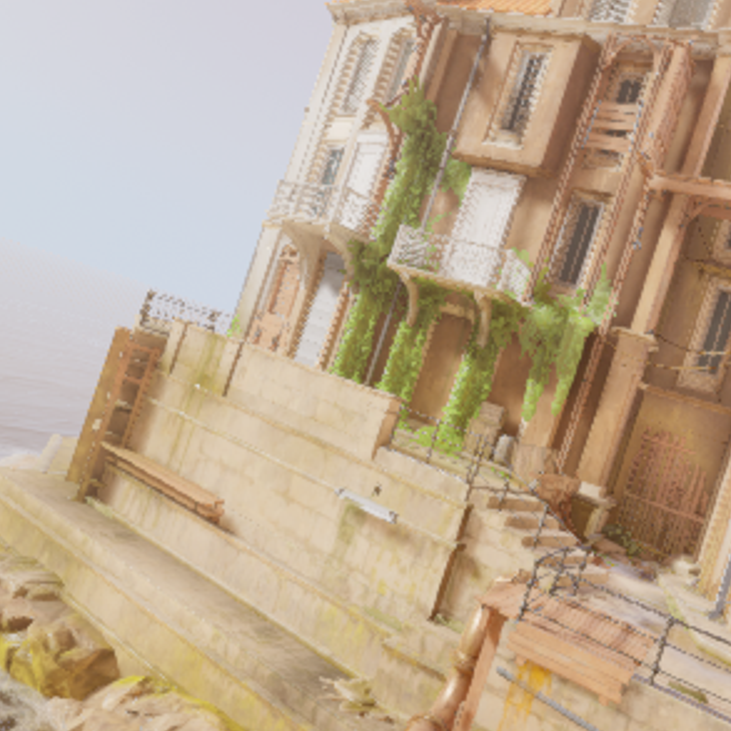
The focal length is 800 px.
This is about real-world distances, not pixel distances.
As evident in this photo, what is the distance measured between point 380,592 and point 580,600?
14.2ft

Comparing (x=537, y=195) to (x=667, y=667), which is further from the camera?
(x=537, y=195)

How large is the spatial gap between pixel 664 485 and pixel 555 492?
4.29 meters

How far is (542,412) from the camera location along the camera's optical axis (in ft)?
70.8

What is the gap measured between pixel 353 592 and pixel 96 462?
373 inches

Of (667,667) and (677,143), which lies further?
(677,143)

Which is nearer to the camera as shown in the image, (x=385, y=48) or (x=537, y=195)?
(x=537, y=195)

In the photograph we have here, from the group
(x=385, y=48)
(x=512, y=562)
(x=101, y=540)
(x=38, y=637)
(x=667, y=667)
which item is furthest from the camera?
(x=385, y=48)

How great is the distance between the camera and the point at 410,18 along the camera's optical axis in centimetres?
2608

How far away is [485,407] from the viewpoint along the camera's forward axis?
22111 mm

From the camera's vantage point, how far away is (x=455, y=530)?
639 inches

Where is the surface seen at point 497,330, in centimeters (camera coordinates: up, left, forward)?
(102, -379, 2243)

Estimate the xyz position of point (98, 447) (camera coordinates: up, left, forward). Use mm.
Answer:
(-2255, 7391, 22689)

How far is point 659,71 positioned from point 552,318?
7.49 m

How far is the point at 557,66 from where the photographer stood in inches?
886

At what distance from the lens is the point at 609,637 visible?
499 inches

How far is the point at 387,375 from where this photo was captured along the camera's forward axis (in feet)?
78.1

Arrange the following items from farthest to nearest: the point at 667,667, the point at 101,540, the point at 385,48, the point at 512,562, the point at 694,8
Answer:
the point at 385,48 → the point at 694,8 → the point at 101,540 → the point at 512,562 → the point at 667,667

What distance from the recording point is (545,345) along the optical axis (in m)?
21.7

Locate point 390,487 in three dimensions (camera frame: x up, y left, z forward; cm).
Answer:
(-262, -59, 1737)

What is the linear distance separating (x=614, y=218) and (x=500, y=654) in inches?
533

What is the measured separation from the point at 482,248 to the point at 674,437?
7.58m

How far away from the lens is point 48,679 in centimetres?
1761
